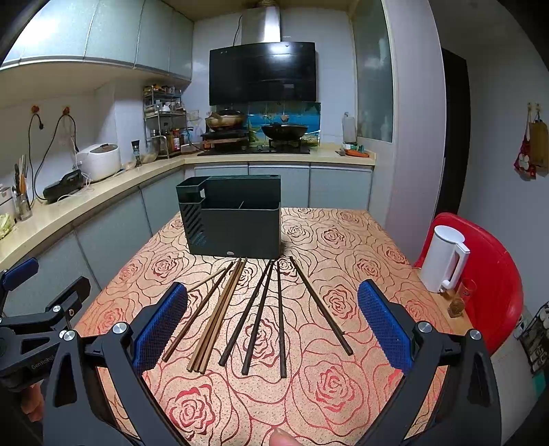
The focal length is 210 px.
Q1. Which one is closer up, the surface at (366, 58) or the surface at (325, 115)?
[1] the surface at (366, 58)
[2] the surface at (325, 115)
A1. 1

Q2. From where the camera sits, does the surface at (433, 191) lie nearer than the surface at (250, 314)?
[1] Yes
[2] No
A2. 2

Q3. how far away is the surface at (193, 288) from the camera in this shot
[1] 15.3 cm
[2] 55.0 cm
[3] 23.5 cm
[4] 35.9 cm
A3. 4

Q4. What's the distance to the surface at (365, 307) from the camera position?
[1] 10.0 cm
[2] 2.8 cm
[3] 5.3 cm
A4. 1

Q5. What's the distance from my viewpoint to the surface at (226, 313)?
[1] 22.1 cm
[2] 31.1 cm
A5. 2

